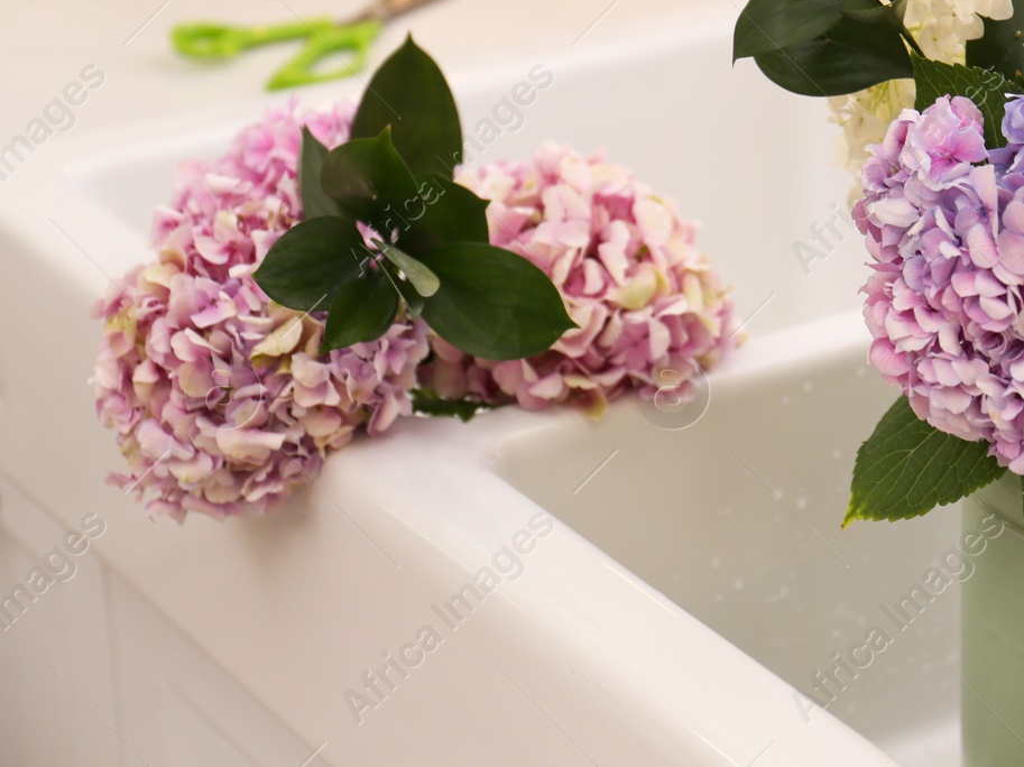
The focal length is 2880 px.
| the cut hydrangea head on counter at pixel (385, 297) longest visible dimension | 0.23 m |
